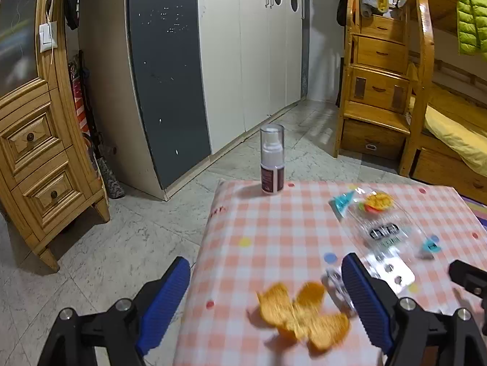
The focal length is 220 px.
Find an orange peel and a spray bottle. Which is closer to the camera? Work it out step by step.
Orange peel: pixel (302, 314), depth ≈ 17.5 cm
Spray bottle: pixel (272, 158), depth ≈ 28.8 cm
Comparison: 17.5 < 28.8
Closer to the camera: orange peel
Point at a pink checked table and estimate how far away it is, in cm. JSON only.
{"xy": [266, 233], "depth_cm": 26.2}
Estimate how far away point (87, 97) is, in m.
0.764
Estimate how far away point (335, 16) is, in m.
1.742
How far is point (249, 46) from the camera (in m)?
1.160
